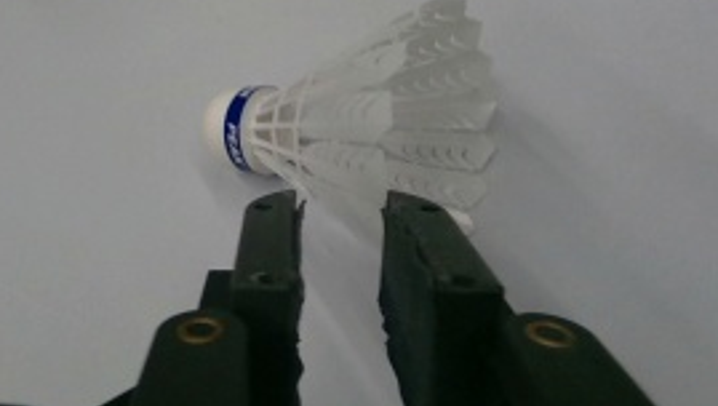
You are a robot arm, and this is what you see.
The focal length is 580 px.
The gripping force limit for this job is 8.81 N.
Can you measure the tabletop @ (655, 12) to point (684, 255)? Use millimetres. Return JSON. -> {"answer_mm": 79}
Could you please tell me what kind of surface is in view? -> A plain, pale, smooth surface
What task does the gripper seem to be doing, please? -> Reaching to grasp a shuttlecock
Say the depth of the tabletop @ (655, 12). Use millimetres. Return JSON. -> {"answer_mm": 186}
How far back from the lens is the white shuttlecock @ (359, 129)? Use millimetres. Return JSON. -> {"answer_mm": 98}
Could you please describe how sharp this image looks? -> The image is somewhat soft and slightly blurry.
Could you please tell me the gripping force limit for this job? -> 8.81 N
